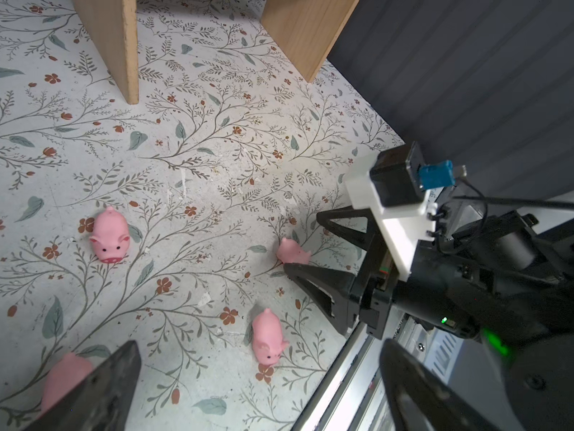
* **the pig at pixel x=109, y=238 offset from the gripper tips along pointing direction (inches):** 5.2
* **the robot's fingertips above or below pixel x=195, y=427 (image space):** above
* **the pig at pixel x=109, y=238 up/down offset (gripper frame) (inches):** 1.2 down
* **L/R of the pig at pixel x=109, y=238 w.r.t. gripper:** left
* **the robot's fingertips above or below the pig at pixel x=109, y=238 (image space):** below
